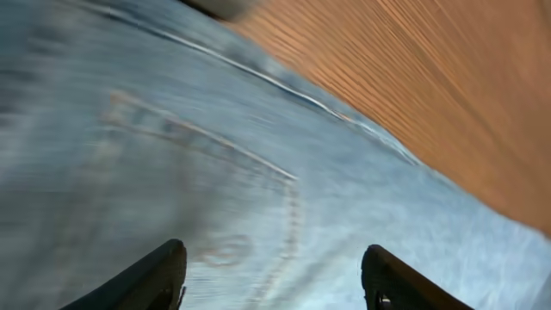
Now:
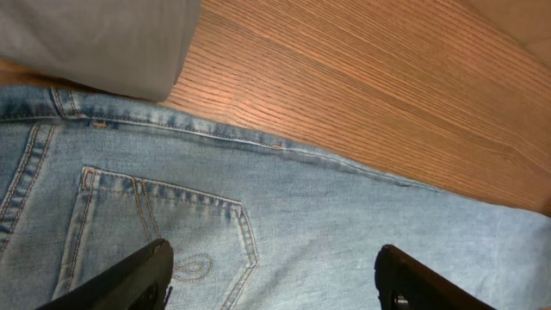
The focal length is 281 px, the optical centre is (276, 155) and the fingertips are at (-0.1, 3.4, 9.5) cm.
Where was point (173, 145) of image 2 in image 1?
[236, 85]
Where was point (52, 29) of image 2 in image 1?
out of view
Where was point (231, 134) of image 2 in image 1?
[301, 88]
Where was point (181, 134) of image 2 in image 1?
[246, 73]
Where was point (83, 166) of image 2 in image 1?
[115, 88]
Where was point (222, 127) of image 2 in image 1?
[294, 76]
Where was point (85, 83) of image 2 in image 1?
out of view
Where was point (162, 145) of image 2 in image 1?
[222, 82]
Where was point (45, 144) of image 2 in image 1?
[71, 37]
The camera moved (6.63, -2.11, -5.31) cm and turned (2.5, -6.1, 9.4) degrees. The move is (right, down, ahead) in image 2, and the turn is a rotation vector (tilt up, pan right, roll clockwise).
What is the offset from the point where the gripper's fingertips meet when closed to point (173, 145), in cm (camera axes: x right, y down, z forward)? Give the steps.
In image 1: (236, 85)
Lens distortion: small
Corrected for the turn = (236, 85) rotated by (-2.5, 6.1, -9.4) degrees = (257, 103)
Parallax in x = 257 - 173 = 84 px
Pixels from centre = 257 - 276 = -19 px
Depth = (focal length * move right - pixels from centre * move ahead) / parallax = (281 * 6.63 - (-19) * (-5.31)) / 84 = (1863.03 - 100.89) / 84 = 1762.14 / 84 = 21.0 cm
Right of the camera = (x - centre x) * depth / focal length = (173 - 276) * 21.0 / 281 = -7.7 cm
Down from the camera = (y - centre y) * depth / focal length = (145 - 155) * 21.0 / 281 = -0.7 cm
From the fingertips = (right, down, depth) - fingertips = (-7.7, -0.7, 21.0) - (-0.1, 3.4, 9.5) = (-7.6, -4.1, 11.5) cm
Is that point where the fingertips would close? no
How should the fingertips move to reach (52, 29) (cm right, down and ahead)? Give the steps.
In image 1: out of view, so can't triangulate
Depth ~ 15.7 cm
Right of the camera ~ -12.8 cm
Down from the camera ~ -7.2 cm
From the fingertips = (right, down, depth) - fingertips = (-12.8, -7.2, 15.7) - (-0.1, 3.4, 9.5) = (-12.7, -10.6, 6.2) cm
Is that point where the fingertips would close? no
